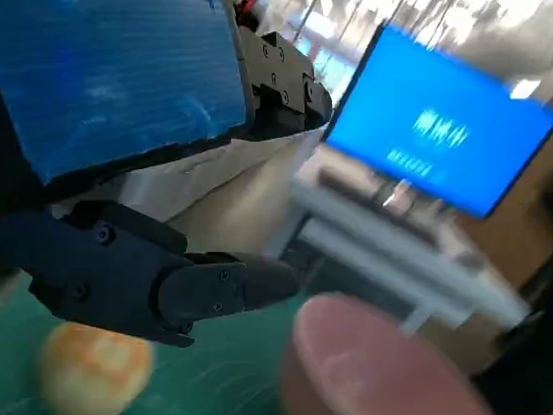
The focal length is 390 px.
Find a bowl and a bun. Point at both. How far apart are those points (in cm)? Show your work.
Bowl: pixel (384, 389), depth ~ 38.7 cm
Bun: pixel (95, 369), depth ~ 24.2 cm
Gap across the image ~ 24.2 cm
Depth gap = 38.7 - 24.2 = 14.5 cm
Straight-line distance = sqrt(gap across the image**2 + depth gap**2) = sqrt(24.2**2 + 14.5**2) = 28.2 cm
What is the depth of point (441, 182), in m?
1.112
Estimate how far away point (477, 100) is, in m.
1.020
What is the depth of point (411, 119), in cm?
104.0
